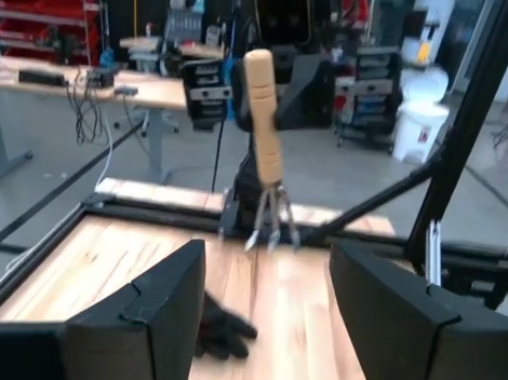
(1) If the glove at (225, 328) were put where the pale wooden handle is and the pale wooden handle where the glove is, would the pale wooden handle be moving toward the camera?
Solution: No
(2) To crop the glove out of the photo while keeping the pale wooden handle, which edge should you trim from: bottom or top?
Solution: Bottom
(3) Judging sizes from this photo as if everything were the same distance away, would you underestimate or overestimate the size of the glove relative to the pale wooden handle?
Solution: Underestimate
